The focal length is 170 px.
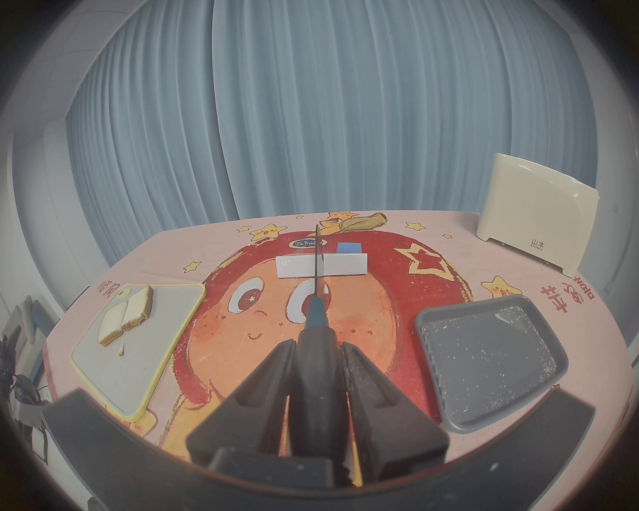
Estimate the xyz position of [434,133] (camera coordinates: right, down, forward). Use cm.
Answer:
(56.1, -59.7, 63.0)

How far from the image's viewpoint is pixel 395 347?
13.0cm

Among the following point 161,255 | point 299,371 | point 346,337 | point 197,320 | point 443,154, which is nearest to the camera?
point 299,371

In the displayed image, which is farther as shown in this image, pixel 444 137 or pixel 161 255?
pixel 444 137

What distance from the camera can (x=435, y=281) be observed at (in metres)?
0.19

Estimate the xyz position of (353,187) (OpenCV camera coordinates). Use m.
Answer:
(0.177, -0.348, 0.838)

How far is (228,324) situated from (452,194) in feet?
3.68

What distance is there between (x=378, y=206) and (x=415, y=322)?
0.84 metres

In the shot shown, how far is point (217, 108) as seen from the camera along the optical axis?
63.7cm

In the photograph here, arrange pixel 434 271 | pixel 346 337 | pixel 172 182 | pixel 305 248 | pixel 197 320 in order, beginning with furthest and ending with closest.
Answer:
1. pixel 172 182
2. pixel 305 248
3. pixel 434 271
4. pixel 197 320
5. pixel 346 337

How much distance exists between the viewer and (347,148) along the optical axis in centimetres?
73.5

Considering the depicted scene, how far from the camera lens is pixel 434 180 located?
75.7cm

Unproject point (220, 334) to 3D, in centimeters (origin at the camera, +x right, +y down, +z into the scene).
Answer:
(-10.2, 8.2, 15.7)

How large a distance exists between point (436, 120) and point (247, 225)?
3.155 feet

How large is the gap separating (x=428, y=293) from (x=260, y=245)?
283 mm

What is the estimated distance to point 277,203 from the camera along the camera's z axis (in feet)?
3.07

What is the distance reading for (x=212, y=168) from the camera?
825 mm

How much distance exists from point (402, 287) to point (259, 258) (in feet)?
0.72

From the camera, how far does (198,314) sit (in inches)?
7.13

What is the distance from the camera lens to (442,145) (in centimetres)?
67.1

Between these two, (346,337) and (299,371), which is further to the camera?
(346,337)

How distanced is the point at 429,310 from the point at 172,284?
1.175ft

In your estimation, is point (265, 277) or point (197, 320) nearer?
point (197, 320)
